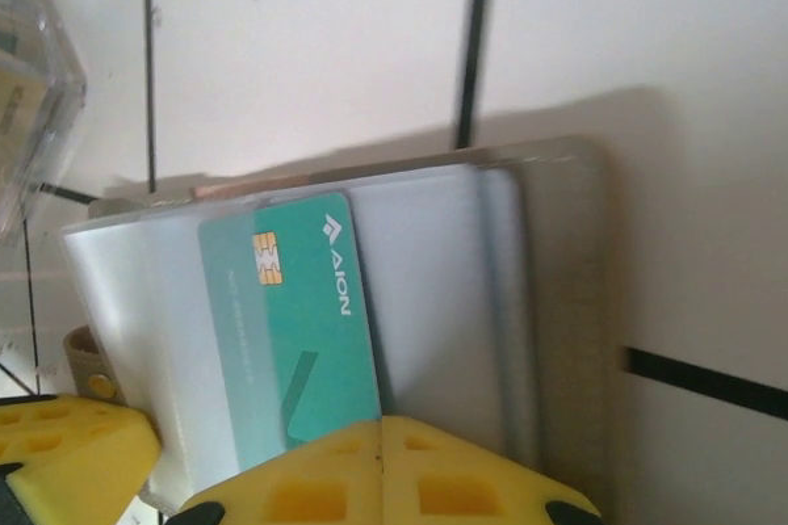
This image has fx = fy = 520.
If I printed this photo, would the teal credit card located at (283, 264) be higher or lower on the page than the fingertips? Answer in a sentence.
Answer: In the photo, the teal credit card located at (283, 264) appears higher than the fingertips.
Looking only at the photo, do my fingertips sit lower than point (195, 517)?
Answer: No.
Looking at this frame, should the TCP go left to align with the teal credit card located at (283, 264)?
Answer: Yes.
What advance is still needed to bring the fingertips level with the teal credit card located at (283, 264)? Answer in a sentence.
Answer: The remaining forward travel before the fingers are even with the teal credit card located at (283, 264) is 2.5 centimetres.
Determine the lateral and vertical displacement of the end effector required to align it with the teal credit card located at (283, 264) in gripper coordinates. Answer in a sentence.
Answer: The sideways and vertical offset from the gripper's axis to the teal credit card located at (283, 264) is 2.0 centimetres left and 2.4 centimetres up.
